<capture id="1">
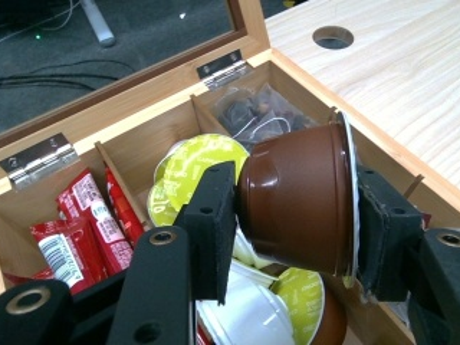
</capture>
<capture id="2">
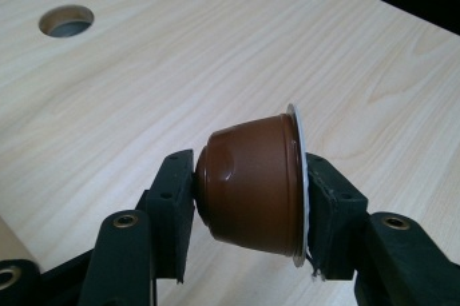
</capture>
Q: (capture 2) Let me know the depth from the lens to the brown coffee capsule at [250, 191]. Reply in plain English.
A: The scene depth at the brown coffee capsule at [250, 191] is 3.3in.
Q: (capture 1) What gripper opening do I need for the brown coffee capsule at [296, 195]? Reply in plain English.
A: For the brown coffee capsule at [296, 195], the width is 1.2in.
